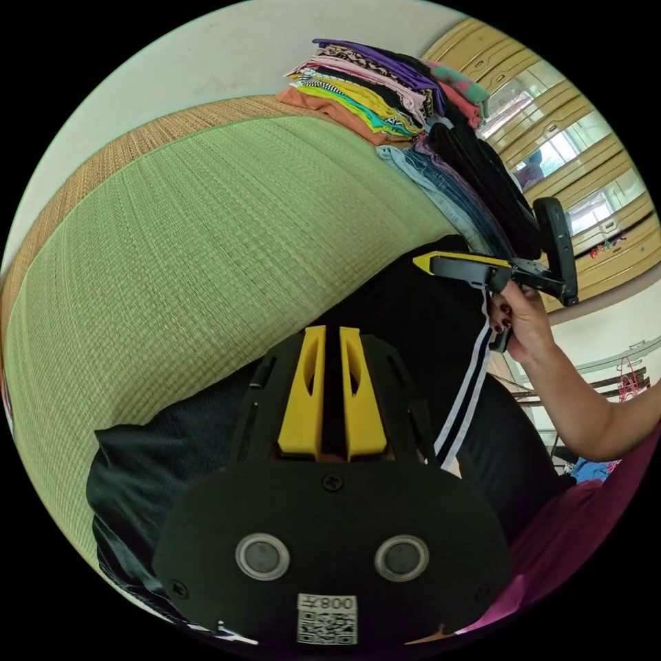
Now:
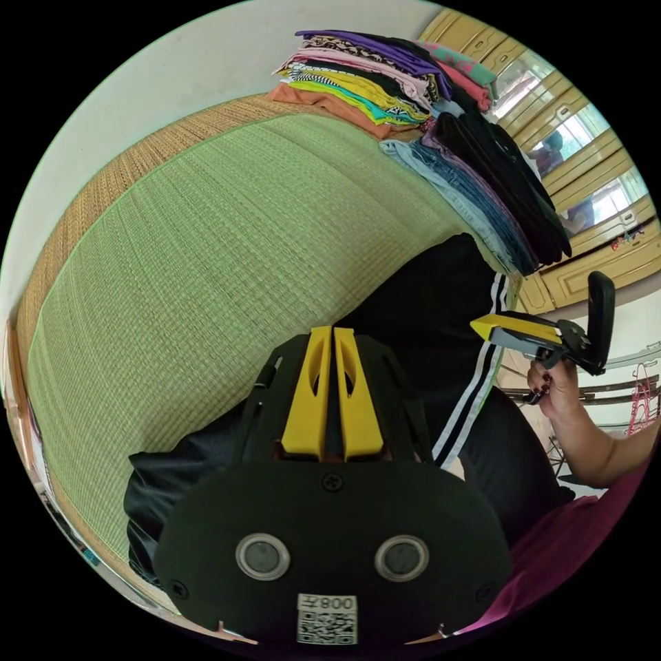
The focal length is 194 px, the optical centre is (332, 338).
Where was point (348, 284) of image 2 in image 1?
[347, 257]
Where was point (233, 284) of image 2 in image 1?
[234, 245]
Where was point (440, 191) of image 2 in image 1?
[428, 194]
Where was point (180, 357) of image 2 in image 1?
[167, 312]
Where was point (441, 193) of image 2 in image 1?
[429, 196]
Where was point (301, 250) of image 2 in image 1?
[303, 223]
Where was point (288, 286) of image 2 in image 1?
[289, 252]
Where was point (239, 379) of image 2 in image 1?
[230, 339]
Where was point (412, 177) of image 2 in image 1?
[404, 180]
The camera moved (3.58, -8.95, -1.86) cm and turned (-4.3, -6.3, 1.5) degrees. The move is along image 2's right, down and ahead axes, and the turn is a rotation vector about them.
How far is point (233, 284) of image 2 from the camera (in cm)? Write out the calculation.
Same point in image 1: (234, 245)
Lens distortion: too large to triangulate
Depth ~ 33.5 cm
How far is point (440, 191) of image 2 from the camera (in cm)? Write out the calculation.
Same point in image 1: (428, 194)
Lens distortion: too large to triangulate
Depth ~ 52.6 cm
